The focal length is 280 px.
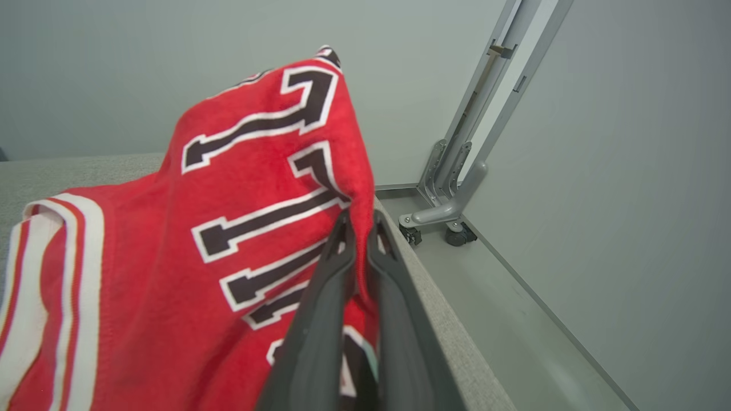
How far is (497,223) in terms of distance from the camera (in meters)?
0.729

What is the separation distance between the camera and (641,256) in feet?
1.571

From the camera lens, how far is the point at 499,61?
2.171ft

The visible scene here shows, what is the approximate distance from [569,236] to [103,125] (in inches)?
36.47

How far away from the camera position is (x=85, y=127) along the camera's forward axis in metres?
0.472

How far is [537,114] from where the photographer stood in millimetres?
590

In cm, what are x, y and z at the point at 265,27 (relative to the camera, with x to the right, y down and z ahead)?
(-17.0, -30.5, 48.1)

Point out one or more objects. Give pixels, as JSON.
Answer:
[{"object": "jersey", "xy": [172, 257]}]

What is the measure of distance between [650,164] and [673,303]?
242 mm

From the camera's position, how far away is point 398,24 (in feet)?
1.834

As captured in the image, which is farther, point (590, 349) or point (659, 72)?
point (590, 349)

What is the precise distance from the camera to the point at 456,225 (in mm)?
807

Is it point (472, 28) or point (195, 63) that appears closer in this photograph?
point (195, 63)

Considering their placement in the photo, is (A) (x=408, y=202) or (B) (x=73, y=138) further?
(A) (x=408, y=202)

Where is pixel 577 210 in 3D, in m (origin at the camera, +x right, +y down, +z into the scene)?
(0.435, 0.016, 0.558)

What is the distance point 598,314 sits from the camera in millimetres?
554

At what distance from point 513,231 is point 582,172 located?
0.212 metres

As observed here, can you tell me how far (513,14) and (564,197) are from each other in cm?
42.0
